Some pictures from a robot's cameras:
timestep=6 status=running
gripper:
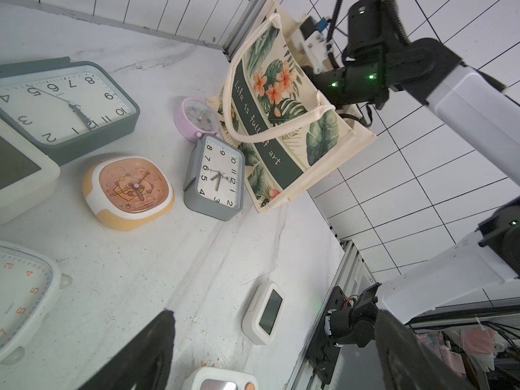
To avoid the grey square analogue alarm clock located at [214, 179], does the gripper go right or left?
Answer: right
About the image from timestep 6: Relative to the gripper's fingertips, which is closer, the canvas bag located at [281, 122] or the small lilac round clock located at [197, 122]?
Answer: the canvas bag
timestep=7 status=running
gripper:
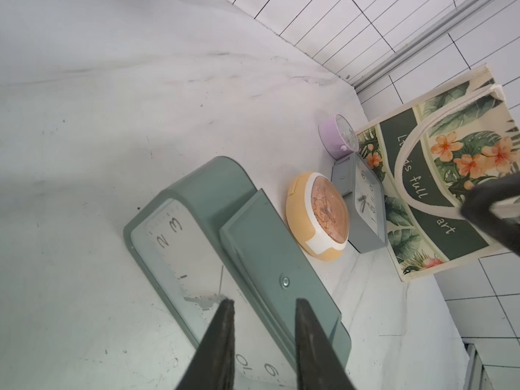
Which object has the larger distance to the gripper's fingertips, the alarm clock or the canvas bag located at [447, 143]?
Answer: the canvas bag
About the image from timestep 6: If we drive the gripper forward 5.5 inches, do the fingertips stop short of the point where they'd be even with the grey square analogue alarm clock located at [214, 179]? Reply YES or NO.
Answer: YES
